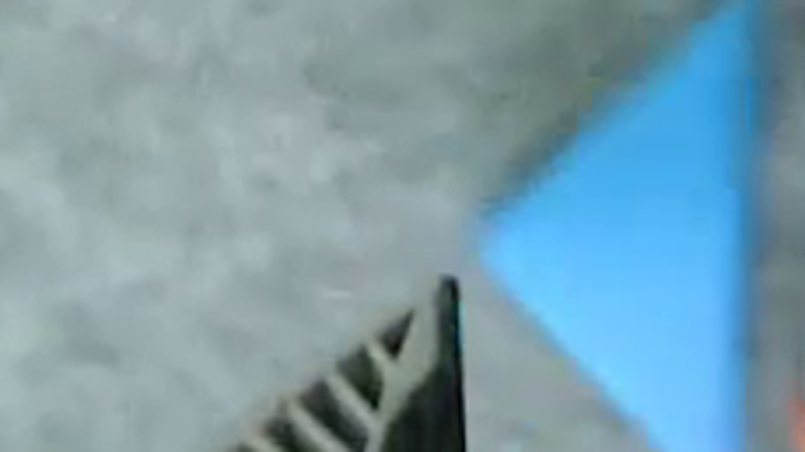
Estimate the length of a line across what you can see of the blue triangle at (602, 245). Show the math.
Real span: about 2.4 cm
Endpoints: (480, 241), (750, 252)
Span in the image = sqrt((750 - 480)^2 + (252 - 241)^2) = 270 px
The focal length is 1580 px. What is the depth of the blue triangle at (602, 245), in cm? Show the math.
Depth = focal length * real span / span in the image = 1580 * 2.4 / 270 = 14.0 cm
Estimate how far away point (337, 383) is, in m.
0.110
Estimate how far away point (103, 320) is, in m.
0.154
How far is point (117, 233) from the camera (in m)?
0.151
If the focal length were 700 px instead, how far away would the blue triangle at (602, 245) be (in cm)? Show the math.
Depth = focal length * real span / span in the image = 700 * 2.4 / 270 = 6.2 cm
